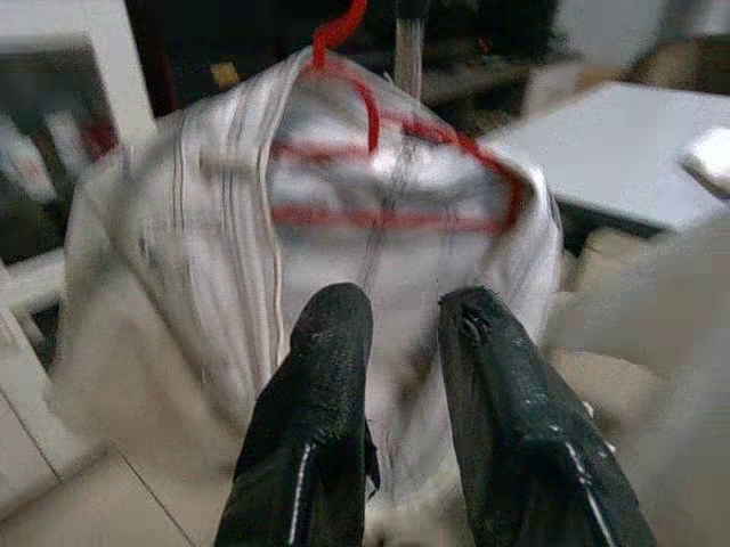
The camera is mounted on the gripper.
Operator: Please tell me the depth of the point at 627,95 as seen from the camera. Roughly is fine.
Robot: About 35 in.
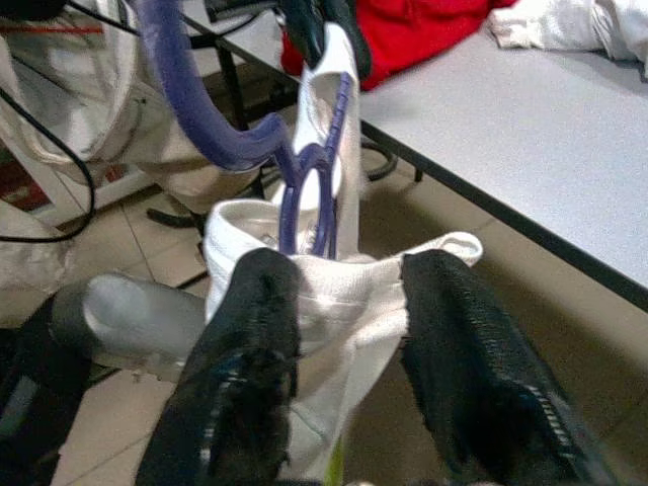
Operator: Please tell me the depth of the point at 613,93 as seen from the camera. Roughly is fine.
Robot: About 15 in.
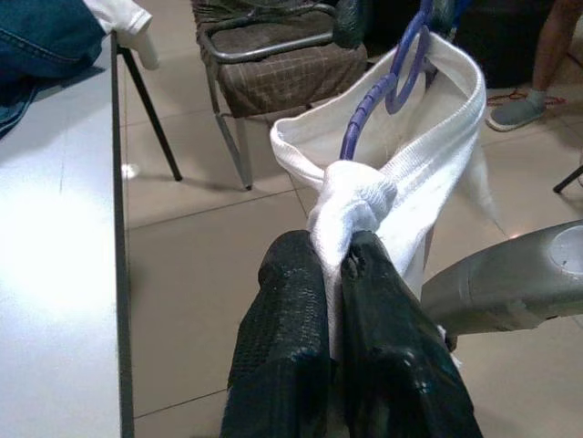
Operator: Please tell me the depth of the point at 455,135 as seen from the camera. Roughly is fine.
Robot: About 5 in.
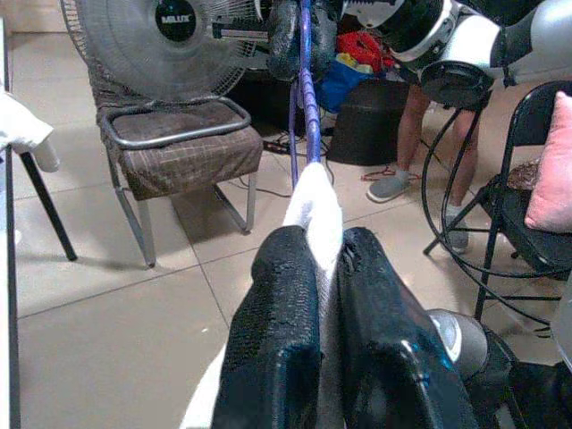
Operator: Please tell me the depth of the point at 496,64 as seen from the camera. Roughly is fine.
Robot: About 12 in.
